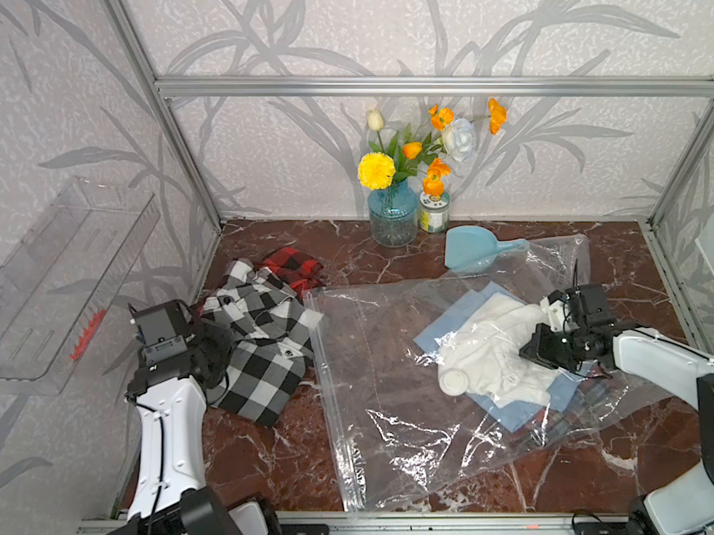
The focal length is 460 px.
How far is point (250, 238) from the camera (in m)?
1.203
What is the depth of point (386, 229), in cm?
113.5
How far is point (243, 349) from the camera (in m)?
0.917
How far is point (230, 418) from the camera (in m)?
0.899
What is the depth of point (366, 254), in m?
1.163
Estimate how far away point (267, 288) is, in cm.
97.7
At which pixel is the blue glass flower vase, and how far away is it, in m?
(394, 222), 1.100 m
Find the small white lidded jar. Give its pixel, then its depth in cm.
(433, 219), 117.5 cm
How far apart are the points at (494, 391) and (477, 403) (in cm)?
5.8
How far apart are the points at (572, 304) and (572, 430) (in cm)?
25.5
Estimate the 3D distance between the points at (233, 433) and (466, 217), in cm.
76.7
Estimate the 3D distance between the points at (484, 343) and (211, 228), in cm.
80.6
